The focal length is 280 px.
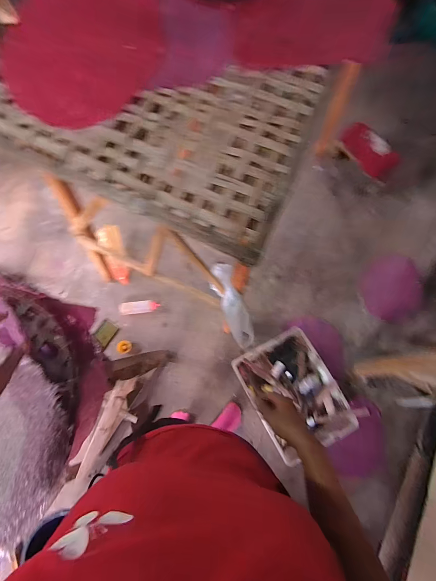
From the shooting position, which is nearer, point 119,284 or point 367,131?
point 119,284

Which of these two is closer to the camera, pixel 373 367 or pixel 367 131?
pixel 373 367

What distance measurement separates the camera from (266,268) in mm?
1565

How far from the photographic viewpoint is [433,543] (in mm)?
606

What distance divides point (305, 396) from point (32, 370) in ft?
3.503

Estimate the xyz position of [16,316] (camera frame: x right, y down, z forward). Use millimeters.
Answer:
(-344, 46, 457)

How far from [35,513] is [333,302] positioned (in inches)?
56.13

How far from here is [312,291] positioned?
4.975 feet

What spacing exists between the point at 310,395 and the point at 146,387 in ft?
2.282

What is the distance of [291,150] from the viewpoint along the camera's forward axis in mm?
573

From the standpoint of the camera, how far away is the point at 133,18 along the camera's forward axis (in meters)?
0.571

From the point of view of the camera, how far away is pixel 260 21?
2.055 ft

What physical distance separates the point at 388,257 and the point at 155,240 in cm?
112.3

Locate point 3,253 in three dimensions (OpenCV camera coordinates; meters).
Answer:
(-1.213, -0.198, 1.550)

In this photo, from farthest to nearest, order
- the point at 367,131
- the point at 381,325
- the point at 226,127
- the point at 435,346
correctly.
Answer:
the point at 367,131
the point at 381,325
the point at 435,346
the point at 226,127

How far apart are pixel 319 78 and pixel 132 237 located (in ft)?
3.954

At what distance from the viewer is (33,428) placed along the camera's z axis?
39.1cm

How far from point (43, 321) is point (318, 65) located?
2.311ft

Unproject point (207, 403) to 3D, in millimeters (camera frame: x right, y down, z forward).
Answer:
(-53, 565, 1351)

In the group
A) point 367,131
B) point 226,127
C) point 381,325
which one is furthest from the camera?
point 367,131

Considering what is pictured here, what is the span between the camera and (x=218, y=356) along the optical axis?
4.640 ft

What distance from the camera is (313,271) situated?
151.8 centimetres
